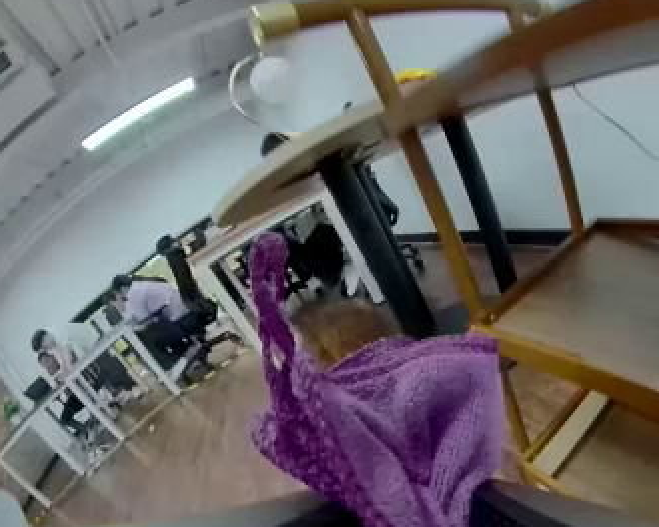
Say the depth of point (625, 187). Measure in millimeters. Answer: Its depth is about 811 mm.
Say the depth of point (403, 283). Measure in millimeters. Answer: Its depth is about 807 mm.
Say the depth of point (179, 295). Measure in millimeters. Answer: Its depth is about 2725 mm.
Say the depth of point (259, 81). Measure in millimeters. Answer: Its depth is about 3249 mm.
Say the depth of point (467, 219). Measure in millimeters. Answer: Its depth is about 1953 mm.
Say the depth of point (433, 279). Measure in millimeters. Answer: Its depth is about 1817 mm.
